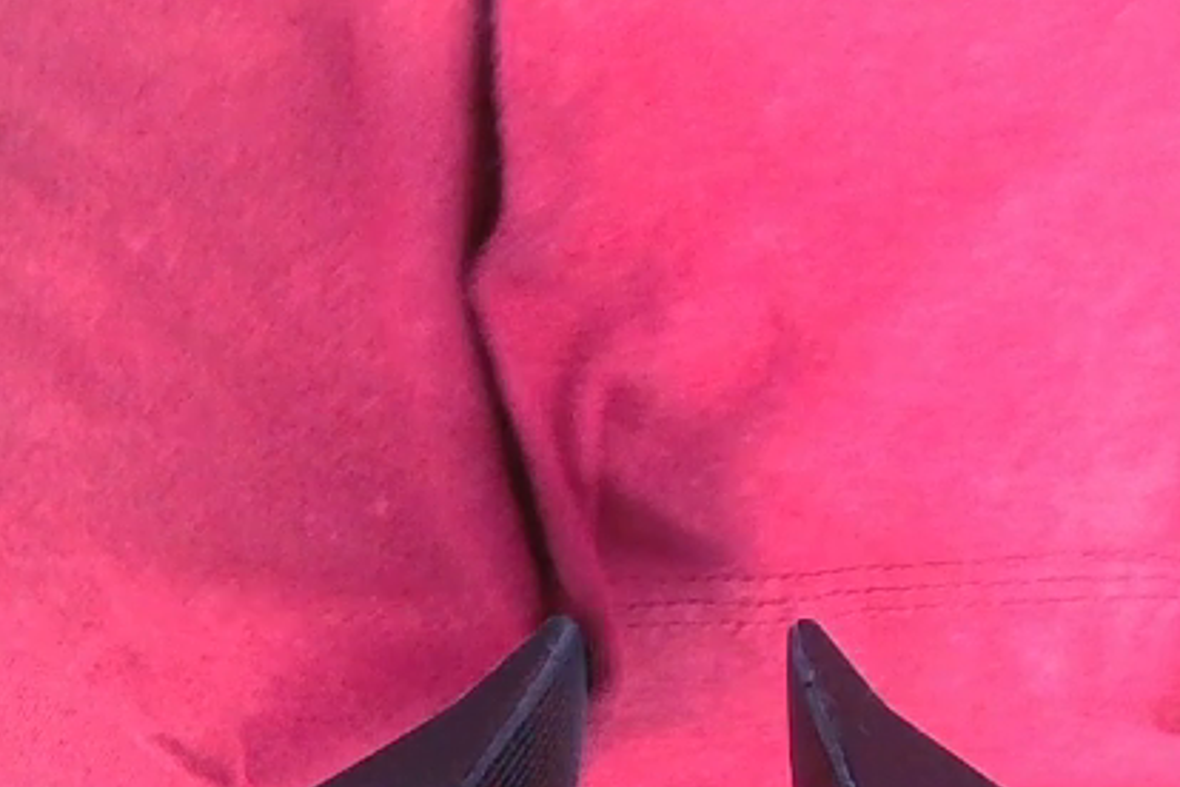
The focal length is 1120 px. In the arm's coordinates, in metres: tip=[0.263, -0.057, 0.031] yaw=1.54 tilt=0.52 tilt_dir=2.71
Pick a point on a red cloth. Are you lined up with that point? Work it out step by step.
Red cloth: at (1056, 263)
Going straight down, the gripper lands at: (655, 585)
Gap right in the image: about 0.058 m
Gap up in the image: about 0.045 m
Image right, in the arm's axes = (cos(yaw), sin(yaw)) = (cos(1.54), sin(1.54)) = (0.031, 1.000)
Image up, in the arm's axes = (-sin(yaw), cos(yaw)) = (-1.000, 0.031)
Move = gap right * image right + gap up * image up = 0.058 * (0.031, 1.000) + 0.045 * (-1.000, 0.031) = (-0.043, 0.059) m
New position = tip + move = (0.263, -0.057) + (-0.043, 0.059) = (0.220, 0.002) m
Length of the move = sqrt((-0.043)^2 + 0.059^2) = 0.073 m
Lined up (within 0.02 m)? 0.073 >= 0.02, so no
